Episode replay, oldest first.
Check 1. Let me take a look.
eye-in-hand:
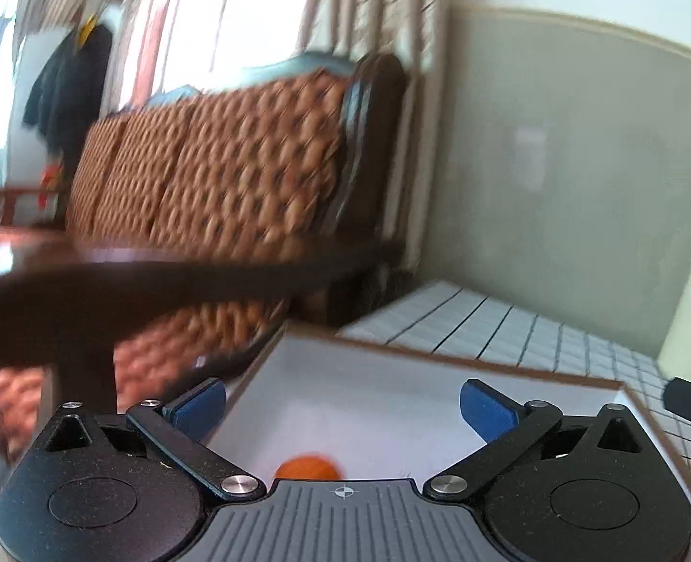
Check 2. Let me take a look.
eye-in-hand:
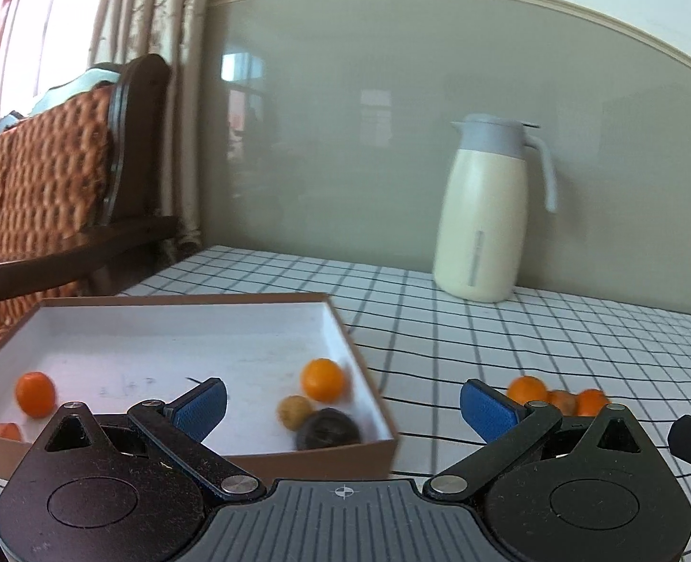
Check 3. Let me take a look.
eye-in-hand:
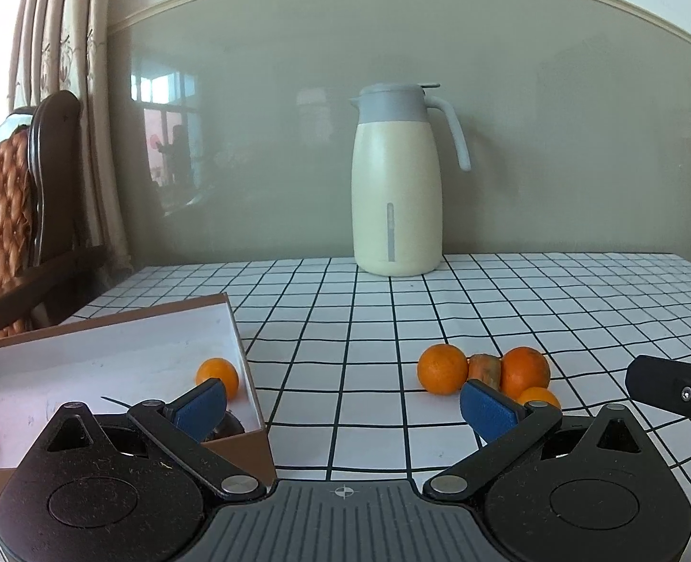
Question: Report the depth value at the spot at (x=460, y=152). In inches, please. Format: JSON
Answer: {"answer_in": 17.8}

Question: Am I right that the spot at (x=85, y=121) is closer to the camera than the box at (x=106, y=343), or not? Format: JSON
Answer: {"answer": false}

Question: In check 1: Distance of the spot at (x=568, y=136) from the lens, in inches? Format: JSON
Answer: {"answer_in": 19.1}

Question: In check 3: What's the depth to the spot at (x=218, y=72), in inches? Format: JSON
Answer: {"answer_in": 21.4}

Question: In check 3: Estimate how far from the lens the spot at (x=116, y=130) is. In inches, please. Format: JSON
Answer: {"answer_in": 22.9}

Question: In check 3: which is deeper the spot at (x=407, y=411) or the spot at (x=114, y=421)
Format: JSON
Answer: {"answer": "spot at (x=407, y=411)"}

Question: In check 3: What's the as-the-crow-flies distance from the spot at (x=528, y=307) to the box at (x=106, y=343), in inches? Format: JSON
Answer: {"answer_in": 18.5}

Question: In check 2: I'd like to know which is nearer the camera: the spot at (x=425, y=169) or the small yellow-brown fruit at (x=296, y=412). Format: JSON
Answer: {"answer": "small yellow-brown fruit at (x=296, y=412)"}

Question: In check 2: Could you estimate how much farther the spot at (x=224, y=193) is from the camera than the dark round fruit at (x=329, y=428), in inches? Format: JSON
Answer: {"answer_in": 18.9}

